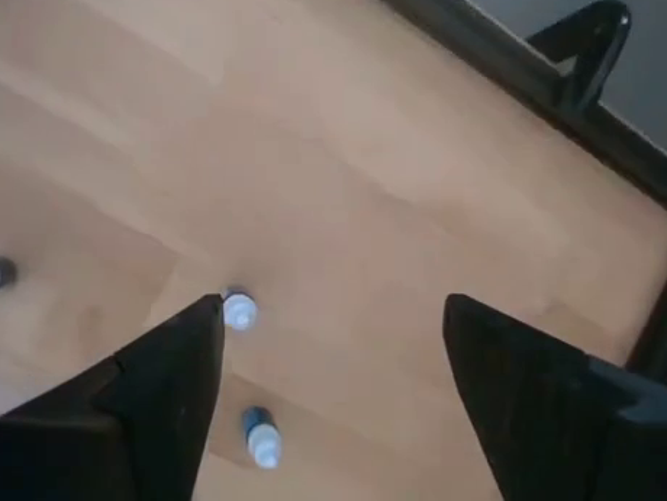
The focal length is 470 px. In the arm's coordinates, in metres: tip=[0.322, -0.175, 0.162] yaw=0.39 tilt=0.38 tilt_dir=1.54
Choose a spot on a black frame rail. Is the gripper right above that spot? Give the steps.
Black frame rail: at (630, 145)
Spot straight below the gripper: (272, 268)
Offset right in the image ≈ 0.239 m
Offset up in the image ≈ 0.081 m
Image right, in the arm's axes = (cos(yaw), sin(yaw)) = (cos(0.39), sin(0.39)) = (0.925, 0.380)
Image up, in the arm's axes = (-sin(yaw), cos(yaw)) = (-0.380, 0.925)
Move = offset right · image right + offset up · image up = 0.239 · (0.925, 0.380) + 0.081 · (-0.380, 0.925) = (0.190, 0.166) m
Goal = tip + move = (0.322, -0.175) + (0.190, 0.166) = (0.512, -0.009) m
Distance to move = √(0.190² + 0.166²) = 0.252 m
Lined up (within 0.02 m)? 0.252 ≥ 0.02, so no
